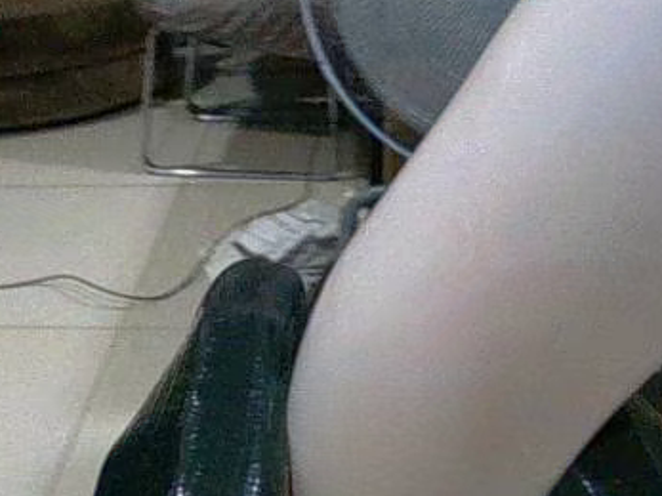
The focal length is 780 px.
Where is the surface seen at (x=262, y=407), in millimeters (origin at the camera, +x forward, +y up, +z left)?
(62, -13, 6)

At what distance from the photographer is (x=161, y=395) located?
0.07m

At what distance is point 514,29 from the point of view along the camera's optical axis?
0.06 metres

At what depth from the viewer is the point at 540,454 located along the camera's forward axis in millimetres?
60

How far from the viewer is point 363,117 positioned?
28.94 inches

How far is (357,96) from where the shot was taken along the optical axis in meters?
0.73

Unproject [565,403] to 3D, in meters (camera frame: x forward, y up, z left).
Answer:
(0.058, -0.012, -0.017)

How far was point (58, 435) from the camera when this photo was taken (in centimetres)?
96.9

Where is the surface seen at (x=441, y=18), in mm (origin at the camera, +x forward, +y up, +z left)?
(694, 207, -99)

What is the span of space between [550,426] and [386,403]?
0.01 m

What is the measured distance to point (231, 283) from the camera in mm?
79

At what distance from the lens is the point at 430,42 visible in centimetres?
70.1

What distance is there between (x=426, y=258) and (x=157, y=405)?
0.083 ft

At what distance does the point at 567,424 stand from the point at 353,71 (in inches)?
27.32

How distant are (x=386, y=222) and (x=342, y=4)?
68.6 centimetres

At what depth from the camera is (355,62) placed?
28.35 inches
